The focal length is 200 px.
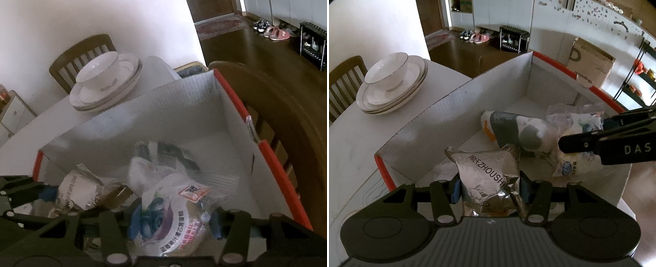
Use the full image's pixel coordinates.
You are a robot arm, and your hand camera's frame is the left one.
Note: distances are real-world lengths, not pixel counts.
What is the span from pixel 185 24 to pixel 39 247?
1.302m

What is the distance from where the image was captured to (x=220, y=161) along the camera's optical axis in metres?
0.258

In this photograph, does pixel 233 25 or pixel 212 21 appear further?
pixel 212 21

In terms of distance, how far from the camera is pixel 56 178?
0.273m

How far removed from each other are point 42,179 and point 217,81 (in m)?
0.268

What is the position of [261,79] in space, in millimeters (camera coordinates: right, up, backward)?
(159, 93, -287)

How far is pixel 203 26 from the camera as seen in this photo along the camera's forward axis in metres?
2.415

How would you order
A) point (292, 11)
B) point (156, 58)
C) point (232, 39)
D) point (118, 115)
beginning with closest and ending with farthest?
1. point (118, 115)
2. point (156, 58)
3. point (292, 11)
4. point (232, 39)

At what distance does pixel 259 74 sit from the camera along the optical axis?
297 millimetres

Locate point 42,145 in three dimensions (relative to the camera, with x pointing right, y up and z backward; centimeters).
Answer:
(-34.6, -2.3, -48.4)

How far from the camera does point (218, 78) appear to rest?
20.8 cm

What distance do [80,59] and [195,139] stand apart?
42.94 inches

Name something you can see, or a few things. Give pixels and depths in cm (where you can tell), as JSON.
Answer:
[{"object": "box", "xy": [180, 107], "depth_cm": 25.2}, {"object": "clear-wrapped blueberry snack pack", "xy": [177, 221]}, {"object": "silver packet", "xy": [80, 192], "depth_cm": 18.6}]

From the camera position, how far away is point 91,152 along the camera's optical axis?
0.283 metres

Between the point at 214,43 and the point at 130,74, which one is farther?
the point at 214,43

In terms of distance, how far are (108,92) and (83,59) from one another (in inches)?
33.32

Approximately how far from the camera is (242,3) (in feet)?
7.297

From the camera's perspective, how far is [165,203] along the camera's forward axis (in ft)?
0.379
